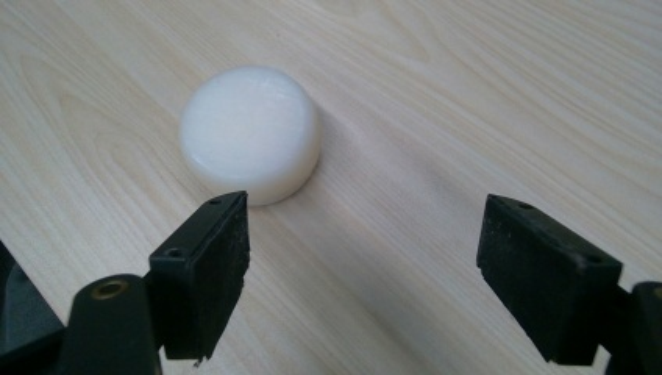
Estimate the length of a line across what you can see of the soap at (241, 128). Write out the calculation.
True size ~ 6.6 cm
Edges: (186, 105), (317, 160)
Size in pixels = sqrt((317 - 186)**2 + (160 - 105)**2) = 142 px
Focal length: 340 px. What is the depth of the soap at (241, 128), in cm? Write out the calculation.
Depth = focal length * true size / size in pixels = 340 * 6.6 / 142 = 15.8 cm
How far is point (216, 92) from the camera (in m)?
0.158
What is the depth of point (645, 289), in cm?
6.2
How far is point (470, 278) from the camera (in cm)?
16.2
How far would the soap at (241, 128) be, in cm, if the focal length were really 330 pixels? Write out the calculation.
Depth = focal length * true size / size in pixels = 330 * 6.6 / 142 = 15.3 cm
